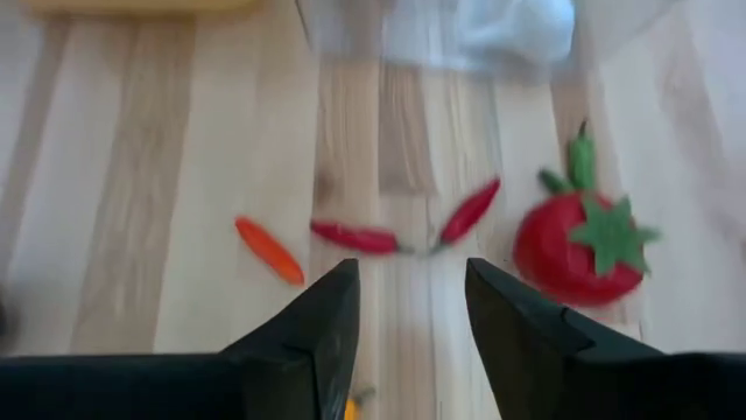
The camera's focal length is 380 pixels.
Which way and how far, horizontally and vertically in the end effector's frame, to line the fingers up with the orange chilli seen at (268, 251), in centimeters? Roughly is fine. left: 8; down: 5
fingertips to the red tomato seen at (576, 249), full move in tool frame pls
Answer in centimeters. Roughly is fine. right: 9; down: 3; forward: 8
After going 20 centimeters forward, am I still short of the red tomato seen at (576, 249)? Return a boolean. False
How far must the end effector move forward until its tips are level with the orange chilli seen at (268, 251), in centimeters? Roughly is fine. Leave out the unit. 11
